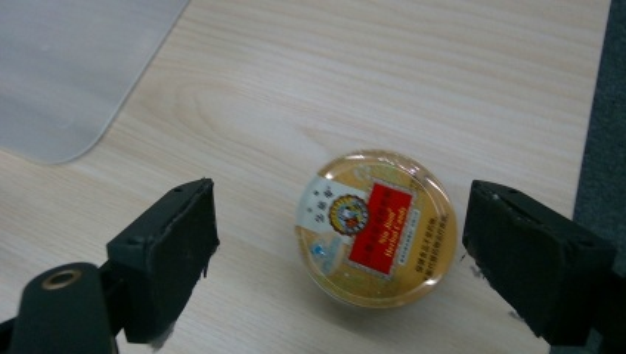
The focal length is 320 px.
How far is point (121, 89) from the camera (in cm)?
20.0
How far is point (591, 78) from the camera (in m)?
0.180
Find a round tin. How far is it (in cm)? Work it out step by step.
Pixel: (375, 229)
Edges: (296, 229), (455, 229)
Apparent span = 455 - 296 = 159 px
True span ≈ 6.9 cm
Distance = focal length * true span / apparent span = 320 * 6.9 / 159 = 13.9 cm
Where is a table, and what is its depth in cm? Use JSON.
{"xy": [384, 81], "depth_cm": 18.9}
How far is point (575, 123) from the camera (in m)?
0.173
